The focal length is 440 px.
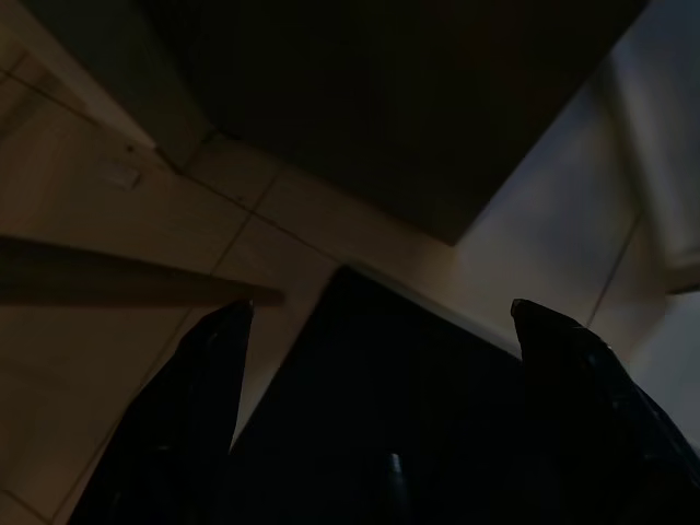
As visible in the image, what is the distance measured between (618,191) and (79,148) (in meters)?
1.03

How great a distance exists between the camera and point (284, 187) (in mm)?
826

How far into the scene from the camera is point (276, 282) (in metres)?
0.78

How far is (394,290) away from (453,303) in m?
0.10

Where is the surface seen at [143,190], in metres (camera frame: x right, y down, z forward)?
(-0.396, -0.139, 0.835)

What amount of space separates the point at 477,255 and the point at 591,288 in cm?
20.0

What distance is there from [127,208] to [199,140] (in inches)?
7.40

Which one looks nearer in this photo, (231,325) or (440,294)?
(231,325)

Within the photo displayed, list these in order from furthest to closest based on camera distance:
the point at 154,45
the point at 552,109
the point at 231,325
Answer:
the point at 154,45 > the point at 552,109 > the point at 231,325

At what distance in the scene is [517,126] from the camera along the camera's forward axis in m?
0.38

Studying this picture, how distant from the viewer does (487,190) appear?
0.51 m

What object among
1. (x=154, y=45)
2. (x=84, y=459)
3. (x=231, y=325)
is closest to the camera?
(x=231, y=325)

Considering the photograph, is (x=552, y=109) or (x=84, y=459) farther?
(x=84, y=459)

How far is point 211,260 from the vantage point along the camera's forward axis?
0.80 meters

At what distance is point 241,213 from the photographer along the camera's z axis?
818 mm

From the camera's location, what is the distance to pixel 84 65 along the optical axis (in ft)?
1.73

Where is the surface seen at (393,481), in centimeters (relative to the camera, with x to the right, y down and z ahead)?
(6.7, 34.3, 68.7)

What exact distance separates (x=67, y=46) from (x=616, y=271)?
34.05 inches

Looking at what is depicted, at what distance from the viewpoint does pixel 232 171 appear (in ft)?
2.75

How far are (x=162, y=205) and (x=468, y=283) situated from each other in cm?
58.4

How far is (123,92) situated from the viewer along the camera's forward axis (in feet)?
1.98

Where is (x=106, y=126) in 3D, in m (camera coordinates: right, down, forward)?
(-0.458, -0.258, 0.816)
